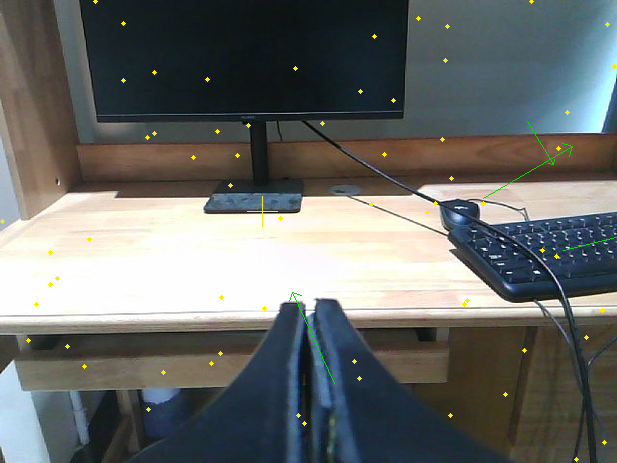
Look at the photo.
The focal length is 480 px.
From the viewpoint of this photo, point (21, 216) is eighty-three centimetres away.
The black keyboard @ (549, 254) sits sixty-one centimetres from the camera.
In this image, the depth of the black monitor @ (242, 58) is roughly eighty centimetres.
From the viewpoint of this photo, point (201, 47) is eighty centimetres away.
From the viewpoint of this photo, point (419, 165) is one hundred four centimetres away.
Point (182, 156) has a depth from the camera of one hundred two centimetres.
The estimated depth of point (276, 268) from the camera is sixty-five centimetres.
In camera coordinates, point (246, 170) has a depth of one hundred three centimetres.
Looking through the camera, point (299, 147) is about one hundred two centimetres away.
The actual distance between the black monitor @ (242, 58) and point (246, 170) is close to twenty-eight centimetres.
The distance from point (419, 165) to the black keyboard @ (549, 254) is forty-six centimetres.
